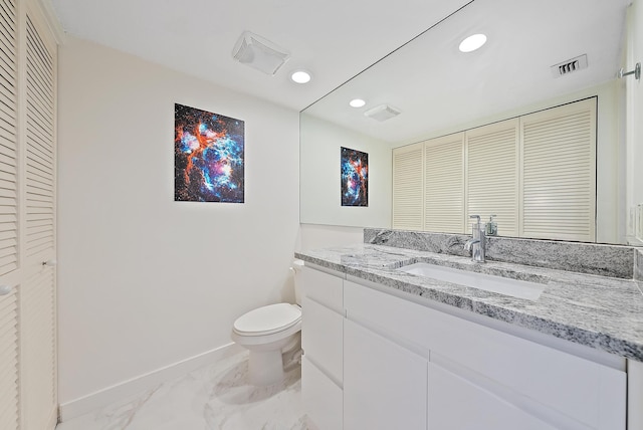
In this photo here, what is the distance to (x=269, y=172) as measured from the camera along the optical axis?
2207mm

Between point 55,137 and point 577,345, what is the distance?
2.29 metres

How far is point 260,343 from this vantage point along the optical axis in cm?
154

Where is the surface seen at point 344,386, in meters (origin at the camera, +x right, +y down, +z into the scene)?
(0.10, 0.76, 1.07)

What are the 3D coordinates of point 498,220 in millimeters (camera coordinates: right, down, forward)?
(857, 27, 1157)

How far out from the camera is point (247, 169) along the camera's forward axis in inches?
81.5

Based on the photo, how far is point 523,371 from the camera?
0.57 metres

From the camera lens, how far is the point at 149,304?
5.39 feet

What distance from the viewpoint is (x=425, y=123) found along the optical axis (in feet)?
4.79

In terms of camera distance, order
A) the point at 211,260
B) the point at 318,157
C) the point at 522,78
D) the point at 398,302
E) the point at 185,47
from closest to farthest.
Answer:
the point at 398,302
the point at 522,78
the point at 185,47
the point at 211,260
the point at 318,157

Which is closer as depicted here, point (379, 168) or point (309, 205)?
point (379, 168)

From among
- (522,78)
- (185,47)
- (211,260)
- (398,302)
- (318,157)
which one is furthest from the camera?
(318,157)

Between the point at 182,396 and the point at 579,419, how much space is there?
1923 mm

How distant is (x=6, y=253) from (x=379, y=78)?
2.13 metres

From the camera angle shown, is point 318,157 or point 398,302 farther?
point 318,157

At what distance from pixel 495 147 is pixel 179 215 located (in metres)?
2.01

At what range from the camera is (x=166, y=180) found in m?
1.70

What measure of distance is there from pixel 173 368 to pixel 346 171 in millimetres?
1964

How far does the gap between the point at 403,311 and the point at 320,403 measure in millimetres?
757

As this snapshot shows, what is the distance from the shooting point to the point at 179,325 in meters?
1.76

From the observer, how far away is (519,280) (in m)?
0.95

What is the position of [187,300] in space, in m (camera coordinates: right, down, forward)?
(-1.00, 0.64, 1.79)
